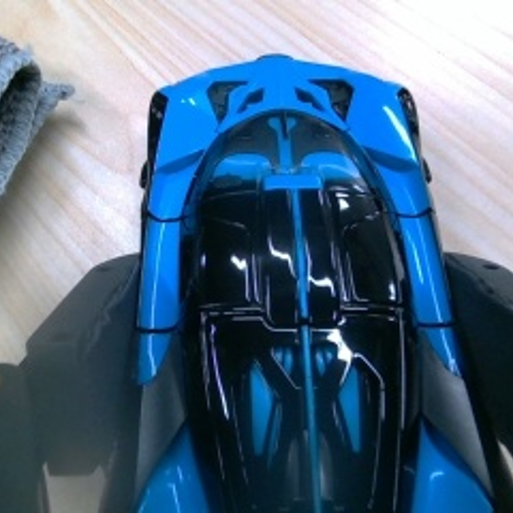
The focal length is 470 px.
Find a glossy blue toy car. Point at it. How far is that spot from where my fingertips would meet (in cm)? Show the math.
Where the fingertips would meet: pixel (286, 283), depth ≈ 11.2 cm
Glossy blue toy car: pixel (296, 293), depth ≈ 7.2 cm
Ahead = object depth − fingertip depth = 7.2 − 11.2 = -4.0 cm
Right of the fingertips ≈ -0.2 cm
Down from the fingertips ≈ -0.1 cm
Total distance = √(ahead² + right² + down²) = √((-4.0)² + (-0.2)² + (-0.1)²) = 4.0 cm
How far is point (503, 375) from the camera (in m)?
0.072
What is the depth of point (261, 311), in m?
0.072
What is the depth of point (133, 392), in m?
0.072
